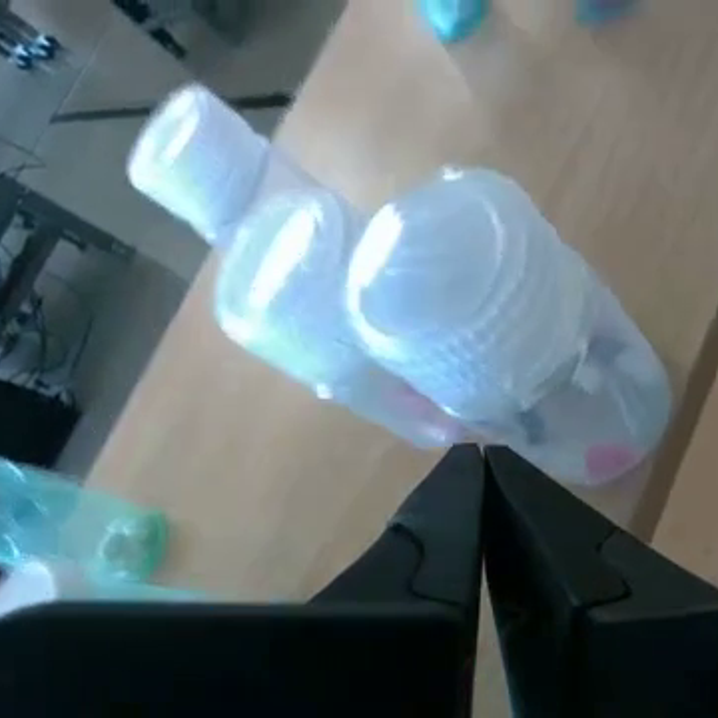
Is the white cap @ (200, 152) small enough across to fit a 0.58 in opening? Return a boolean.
False
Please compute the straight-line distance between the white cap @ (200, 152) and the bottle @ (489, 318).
Around 4.2 in
